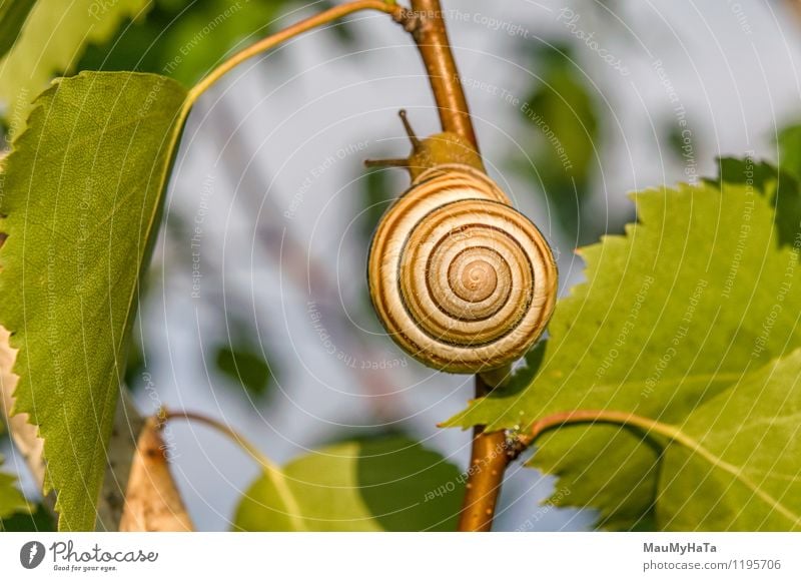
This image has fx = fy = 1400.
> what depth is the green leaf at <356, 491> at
About 174mm.
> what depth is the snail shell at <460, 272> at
About 141mm.
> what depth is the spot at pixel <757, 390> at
About 159mm.
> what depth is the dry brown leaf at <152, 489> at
About 155mm.
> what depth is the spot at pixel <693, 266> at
About 159mm.
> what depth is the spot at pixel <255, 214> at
About 202mm.
